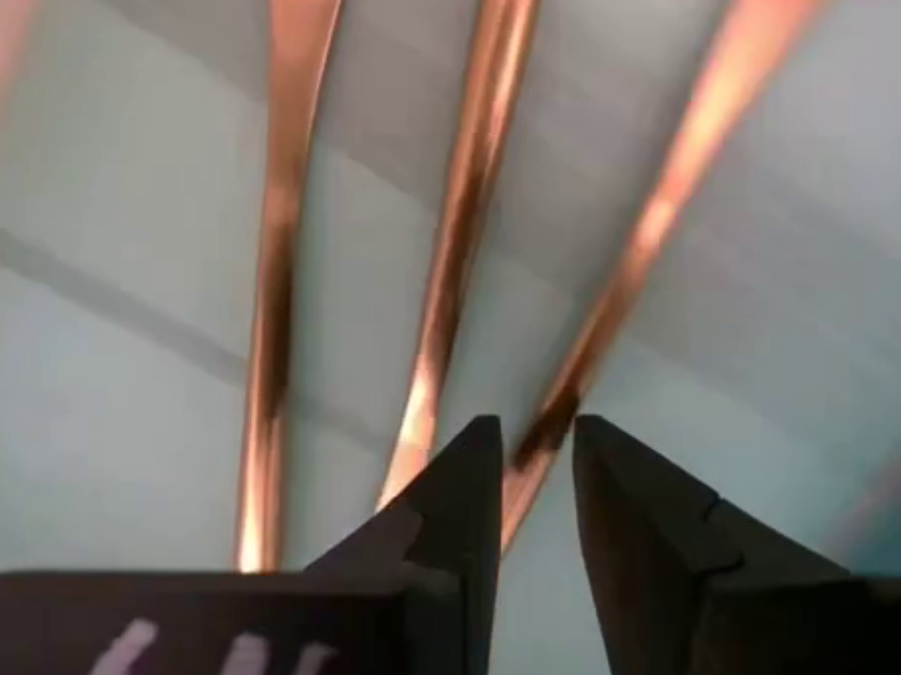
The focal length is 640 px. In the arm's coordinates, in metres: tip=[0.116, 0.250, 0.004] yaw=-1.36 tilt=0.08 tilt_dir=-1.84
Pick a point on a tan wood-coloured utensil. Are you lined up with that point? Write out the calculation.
Tan wood-coloured utensil: at (761, 32)
Spot straight below the gripper: (531, 413)
Offset right in the image ≈ 0.033 m
Offset up in the image ≈ 0.064 m
Image right, in the arm's axes = (cos(yaw), sin(yaw)) = (cos(-1.36), sin(-1.36)) = (0.209, -0.978)
Image up, in the arm's axes = (-sin(yaw), cos(yaw)) = (0.978, 0.209)
Move = offset right · image right + offset up · image up = 0.033 · (0.209, -0.978) + 0.064 · (0.978, 0.209) = (0.069, -0.019) m
Target = tip + move = (0.116, 0.250) + (0.069, -0.019) = (0.185, 0.231) m
Distance to move = √(0.069² + (-0.019)²) = 0.072 m
Lined up (within 0.02 m)? 0.072 ≥ 0.02, so no
